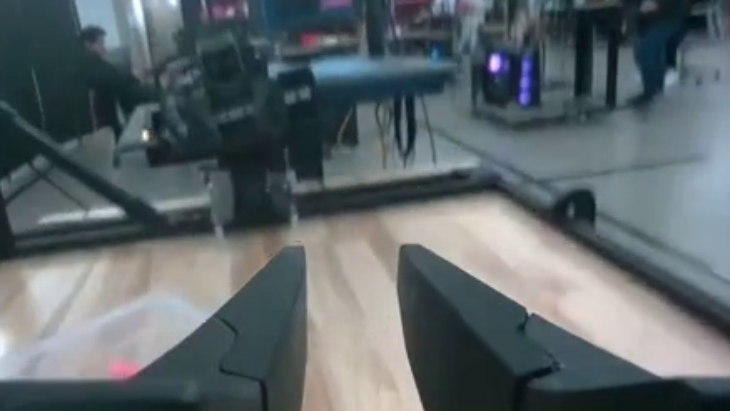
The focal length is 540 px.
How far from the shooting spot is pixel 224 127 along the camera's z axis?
22.65 inches

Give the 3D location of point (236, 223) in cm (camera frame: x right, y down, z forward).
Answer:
(-18.3, 2.5, 75.7)

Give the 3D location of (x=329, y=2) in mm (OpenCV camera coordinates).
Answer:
(-73, -416, 1089)

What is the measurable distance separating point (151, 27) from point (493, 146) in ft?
9.82

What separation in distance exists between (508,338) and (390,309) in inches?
19.00

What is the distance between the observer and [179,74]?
57.8cm

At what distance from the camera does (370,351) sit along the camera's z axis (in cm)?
48.2

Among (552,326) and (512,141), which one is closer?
(552,326)

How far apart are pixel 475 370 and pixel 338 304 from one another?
49.6cm

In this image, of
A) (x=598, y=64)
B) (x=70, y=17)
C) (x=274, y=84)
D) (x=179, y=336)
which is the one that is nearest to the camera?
(x=179, y=336)

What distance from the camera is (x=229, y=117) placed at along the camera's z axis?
572mm

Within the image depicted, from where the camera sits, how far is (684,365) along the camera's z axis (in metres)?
0.45

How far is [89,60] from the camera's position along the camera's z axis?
426.6cm

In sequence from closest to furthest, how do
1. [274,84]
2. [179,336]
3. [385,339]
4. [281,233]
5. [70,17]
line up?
1. [179,336]
2. [385,339]
3. [274,84]
4. [281,233]
5. [70,17]

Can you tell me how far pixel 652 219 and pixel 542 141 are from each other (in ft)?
5.11

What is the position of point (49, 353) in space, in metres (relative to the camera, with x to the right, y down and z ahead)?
(-0.219, 0.103, 0.360)

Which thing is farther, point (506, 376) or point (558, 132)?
point (558, 132)

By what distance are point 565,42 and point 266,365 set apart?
5277mm

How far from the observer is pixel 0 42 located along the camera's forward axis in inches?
142.33

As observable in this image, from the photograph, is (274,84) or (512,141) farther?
(512,141)

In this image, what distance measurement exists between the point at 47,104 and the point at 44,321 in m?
4.20

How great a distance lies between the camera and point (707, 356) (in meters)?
0.46

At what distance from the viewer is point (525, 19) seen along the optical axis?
5160mm
